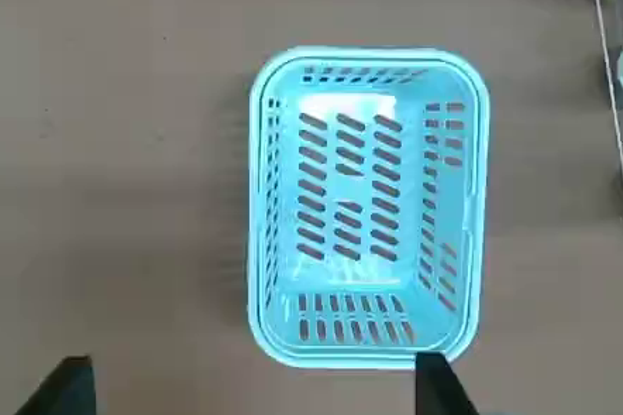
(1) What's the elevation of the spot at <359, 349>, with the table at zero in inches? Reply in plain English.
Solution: The spot at <359, 349> is 5.6 inches above the table.
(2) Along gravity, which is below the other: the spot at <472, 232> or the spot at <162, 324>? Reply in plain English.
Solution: Of the spot at <472, 232> and the spot at <162, 324>, the spot at <162, 324> is lower.
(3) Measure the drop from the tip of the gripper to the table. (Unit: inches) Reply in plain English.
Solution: To bring its tips level with the table, the hand must descend 17.9 inches.
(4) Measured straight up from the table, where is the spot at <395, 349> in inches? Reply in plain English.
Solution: Relative to the table, the height of the spot at <395, 349> is 5.4 inches.
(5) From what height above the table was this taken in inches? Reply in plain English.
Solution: The lens's height over the table is 23.9 inches.
